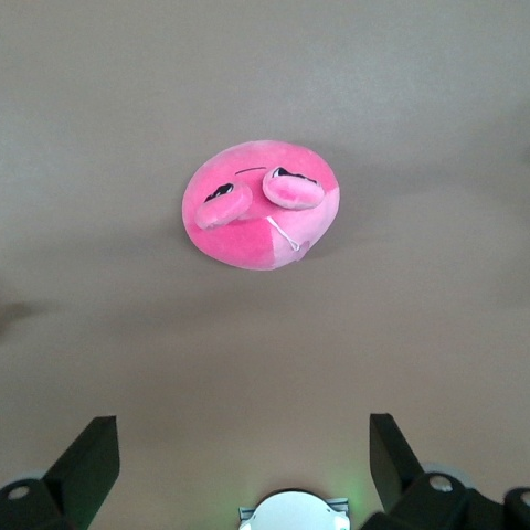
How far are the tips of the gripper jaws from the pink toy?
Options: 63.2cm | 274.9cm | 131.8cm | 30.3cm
30.3cm
